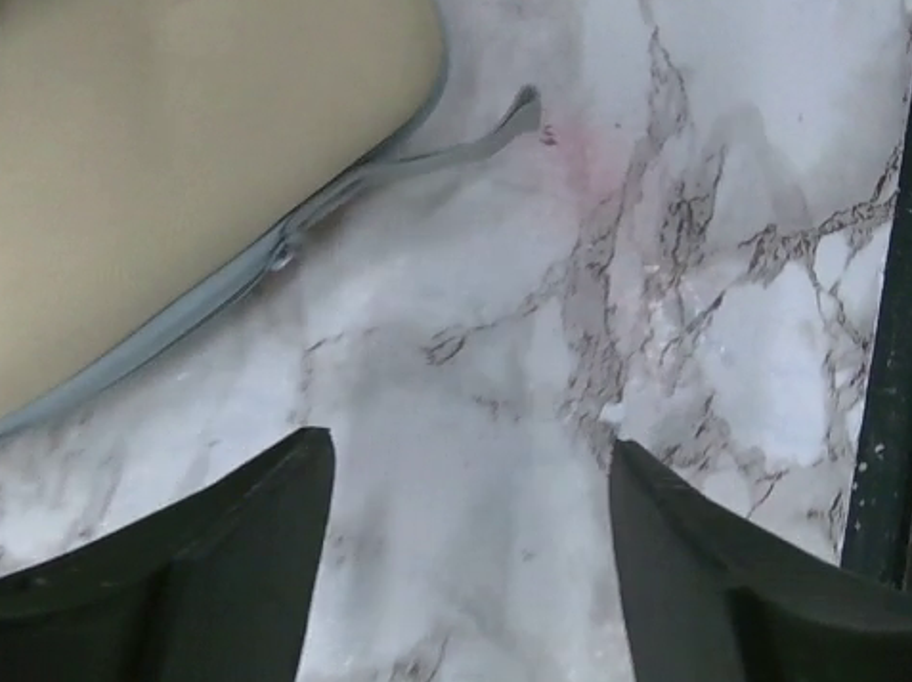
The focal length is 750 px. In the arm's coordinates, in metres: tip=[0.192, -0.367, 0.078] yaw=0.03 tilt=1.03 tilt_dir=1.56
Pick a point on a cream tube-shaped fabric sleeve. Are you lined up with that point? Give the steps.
Cream tube-shaped fabric sleeve: at (132, 100)
Where the gripper would land if lowered straight down: (459, 467)
Error right in the picture: about -0.067 m
Error up in the picture: about 0.071 m
Picture right, in the arm's axes = (cos(yaw), sin(yaw)) = (cos(0.03), sin(0.03)) = (1.000, 0.030)
Picture up, in the arm's axes = (-sin(yaw), cos(yaw)) = (-0.030, 1.000)
Move = error right * picture right + error up * picture up = -0.067 * (1.000, 0.030) + 0.071 * (-0.030, 1.000) = (-0.069, 0.069) m
Target = tip + move = (0.192, -0.367) + (-0.069, 0.069) = (0.123, -0.298) m
Distance to move = sqrt((-0.069)^2 + 0.069^2) = 0.098 m
Lined up (within 0.02 m)? 0.098 >= 0.02, so no
